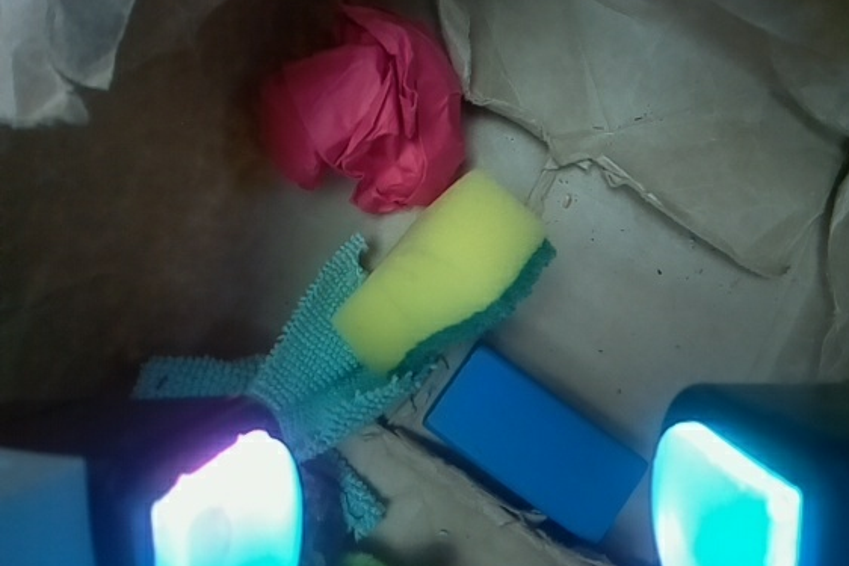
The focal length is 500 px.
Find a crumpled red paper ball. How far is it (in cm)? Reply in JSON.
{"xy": [369, 109], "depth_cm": 11.4}
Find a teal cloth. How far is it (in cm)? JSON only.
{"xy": [308, 378], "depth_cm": 13.4}
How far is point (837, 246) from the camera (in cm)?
14.9
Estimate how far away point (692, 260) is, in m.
0.161
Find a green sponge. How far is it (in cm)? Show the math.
Position in the image: (444, 270)
Edge pixels: (399, 243), (489, 326)
Size in pixels = √((489 − 399)² + (326 − 243)²) = 122 px
Real size ≈ 2.8 cm
Depth = focal length × real size ÷ size in pixels = 500 × 2.8 ÷ 122 = 11.5 cm
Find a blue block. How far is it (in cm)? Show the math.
Position in the image: (531, 438)
Edge pixels: (449, 382), (621, 506)
Size in pixels = √((621 − 449)² + (506 − 382)²) = 212 px
Real size ≈ 6.1 cm
Depth = focal length × real size ÷ size in pixels = 500 × 6.1 ÷ 212 = 14.4 cm
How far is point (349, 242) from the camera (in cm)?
14.4
